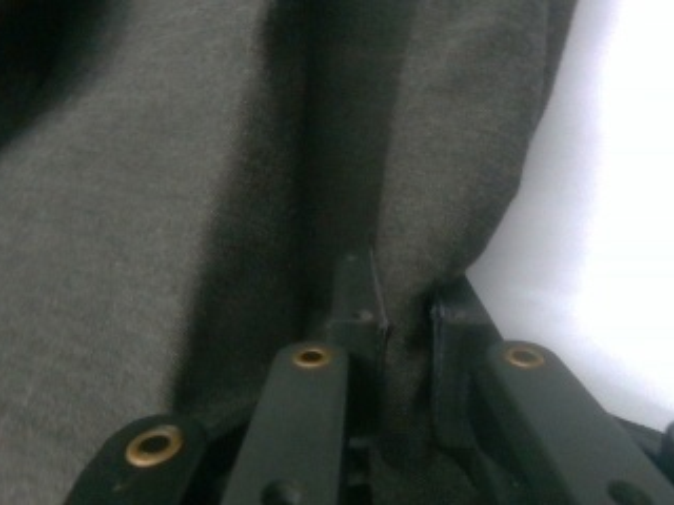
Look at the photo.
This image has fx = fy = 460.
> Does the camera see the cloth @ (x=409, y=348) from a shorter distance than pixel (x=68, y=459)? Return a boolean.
True
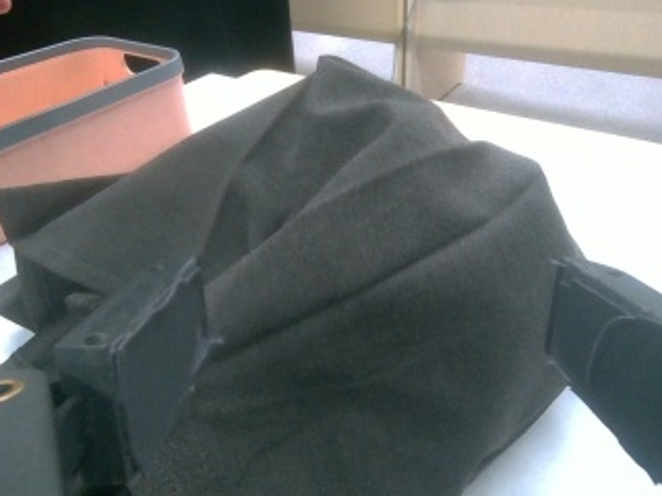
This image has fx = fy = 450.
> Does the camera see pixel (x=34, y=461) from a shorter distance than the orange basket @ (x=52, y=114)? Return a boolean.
True
